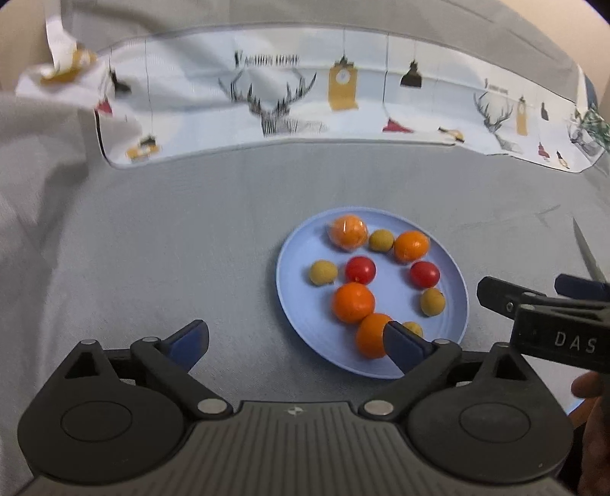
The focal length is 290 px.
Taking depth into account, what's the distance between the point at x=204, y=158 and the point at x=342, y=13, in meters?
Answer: 0.394
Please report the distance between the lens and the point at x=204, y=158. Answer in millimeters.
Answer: 398
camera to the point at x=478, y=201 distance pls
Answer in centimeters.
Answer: 40.2
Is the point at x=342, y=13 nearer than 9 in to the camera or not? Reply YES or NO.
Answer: NO
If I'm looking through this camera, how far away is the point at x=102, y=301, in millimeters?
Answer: 235
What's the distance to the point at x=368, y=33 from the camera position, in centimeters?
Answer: 42.9
